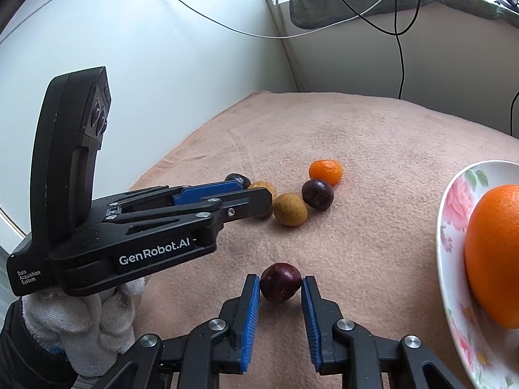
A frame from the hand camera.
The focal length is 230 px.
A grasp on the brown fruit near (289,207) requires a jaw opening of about 26 millimetres.
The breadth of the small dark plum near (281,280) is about 24 millimetres.
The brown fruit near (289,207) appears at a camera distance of 162 millimetres.
